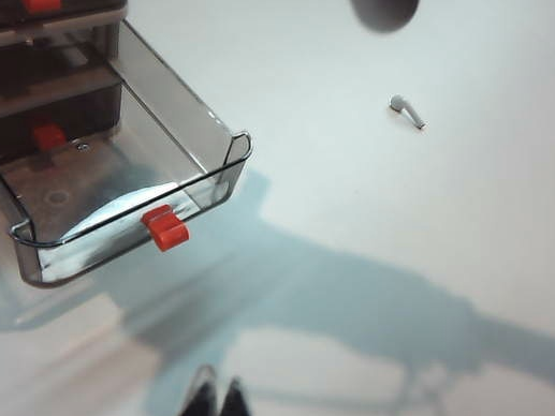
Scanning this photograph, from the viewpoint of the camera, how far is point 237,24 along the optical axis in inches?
20.33

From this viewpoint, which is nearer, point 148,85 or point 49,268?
point 49,268

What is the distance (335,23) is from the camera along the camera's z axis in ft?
1.902

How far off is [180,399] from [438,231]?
253mm

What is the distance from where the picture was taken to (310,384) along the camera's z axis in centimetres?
29.6

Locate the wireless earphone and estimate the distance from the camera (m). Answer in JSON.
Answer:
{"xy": [403, 104], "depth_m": 0.505}

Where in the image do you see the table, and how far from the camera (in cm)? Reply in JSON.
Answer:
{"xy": [472, 249], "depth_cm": 41.1}

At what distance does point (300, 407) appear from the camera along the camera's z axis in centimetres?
28.6

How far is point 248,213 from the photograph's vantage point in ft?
1.193

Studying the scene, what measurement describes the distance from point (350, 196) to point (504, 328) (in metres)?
0.151

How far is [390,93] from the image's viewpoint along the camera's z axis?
0.522m

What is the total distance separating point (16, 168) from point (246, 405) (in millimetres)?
215

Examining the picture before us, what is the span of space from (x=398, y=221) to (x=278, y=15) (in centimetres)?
29.0

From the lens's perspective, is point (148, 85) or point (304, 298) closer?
point (148, 85)

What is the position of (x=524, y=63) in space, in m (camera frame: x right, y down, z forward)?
(0.329, -0.193, 0.661)

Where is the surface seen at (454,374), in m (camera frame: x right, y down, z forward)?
(0.118, 0.112, 0.330)

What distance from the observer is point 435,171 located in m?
0.462

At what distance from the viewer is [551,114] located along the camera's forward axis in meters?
0.596
